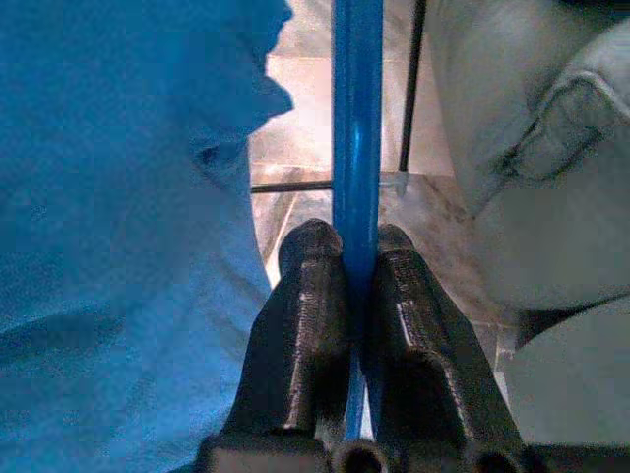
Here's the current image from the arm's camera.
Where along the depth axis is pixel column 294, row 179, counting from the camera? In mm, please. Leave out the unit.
869

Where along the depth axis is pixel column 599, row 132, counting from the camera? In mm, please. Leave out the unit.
331

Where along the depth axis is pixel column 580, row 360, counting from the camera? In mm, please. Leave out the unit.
437

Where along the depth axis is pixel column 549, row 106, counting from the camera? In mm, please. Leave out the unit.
390

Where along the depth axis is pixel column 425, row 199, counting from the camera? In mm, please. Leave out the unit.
831

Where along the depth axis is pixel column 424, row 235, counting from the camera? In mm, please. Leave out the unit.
807

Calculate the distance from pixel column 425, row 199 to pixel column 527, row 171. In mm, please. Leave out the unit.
356

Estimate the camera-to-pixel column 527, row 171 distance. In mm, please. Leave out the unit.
476

